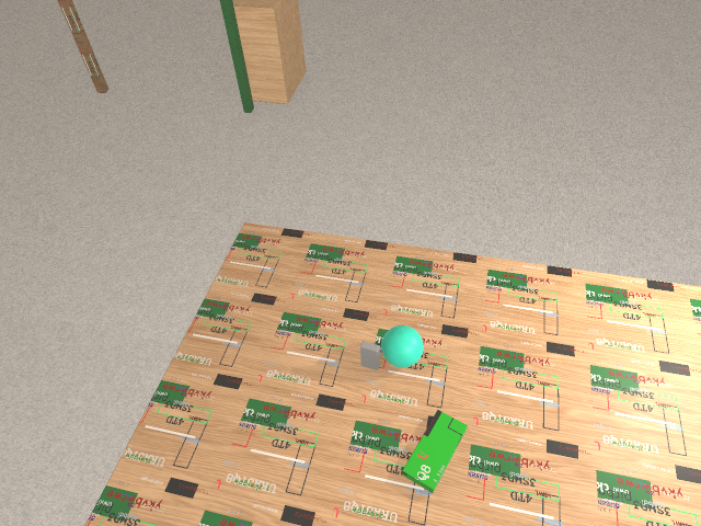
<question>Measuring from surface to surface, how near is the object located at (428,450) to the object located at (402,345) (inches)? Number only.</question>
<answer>3.3</answer>
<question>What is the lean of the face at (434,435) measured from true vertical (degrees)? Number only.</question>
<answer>90</answer>
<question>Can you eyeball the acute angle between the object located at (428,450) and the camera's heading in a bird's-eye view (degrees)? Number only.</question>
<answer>36</answer>
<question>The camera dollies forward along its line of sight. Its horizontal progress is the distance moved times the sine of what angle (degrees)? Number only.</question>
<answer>42</answer>
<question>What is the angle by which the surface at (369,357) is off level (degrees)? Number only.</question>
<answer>90</answer>
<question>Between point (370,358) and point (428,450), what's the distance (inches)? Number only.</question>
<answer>6.8</answer>
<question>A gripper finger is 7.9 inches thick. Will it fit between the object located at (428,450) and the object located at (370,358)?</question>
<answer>No.</answer>
